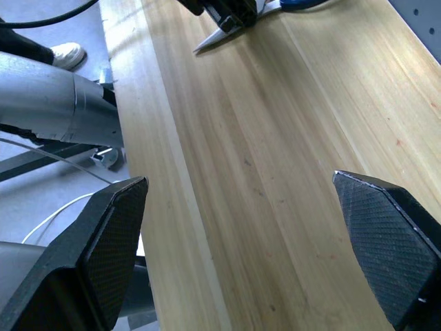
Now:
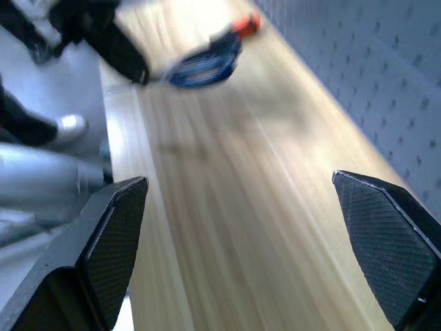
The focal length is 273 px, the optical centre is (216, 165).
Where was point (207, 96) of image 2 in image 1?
out of view
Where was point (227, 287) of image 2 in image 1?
[243, 199]
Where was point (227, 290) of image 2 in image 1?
[243, 203]
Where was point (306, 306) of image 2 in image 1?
[331, 220]
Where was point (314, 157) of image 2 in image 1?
[350, 60]
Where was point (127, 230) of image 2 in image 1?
on the gripper
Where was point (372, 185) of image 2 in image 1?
on the gripper
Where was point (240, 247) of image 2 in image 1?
[259, 158]
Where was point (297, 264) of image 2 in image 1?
[324, 177]
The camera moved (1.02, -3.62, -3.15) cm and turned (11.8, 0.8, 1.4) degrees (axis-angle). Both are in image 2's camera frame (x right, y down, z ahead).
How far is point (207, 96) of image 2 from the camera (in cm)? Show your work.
Same point in image 1: out of view, so can't triangulate
Depth by eye ~ 35.7 cm
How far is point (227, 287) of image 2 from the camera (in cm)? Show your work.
Same point in image 1: (243, 199)
Lens distortion: small
Without the rotation = (243, 199) rotated by (-11.8, -0.8, -1.4) degrees = (242, 258)
Parallax in y = 258 - 287 = -29 px
Pixels from centre = 258 - 165 = 93 px
Depth = (focal length * move down - pixels from centre * move ahead) / parallax = (273 * (-3.62) - 93 * (-3.15)) / (-29) = (-988.26 - (-292.95)) / (-29) = -695.31 / (-29) = 24.0 cm
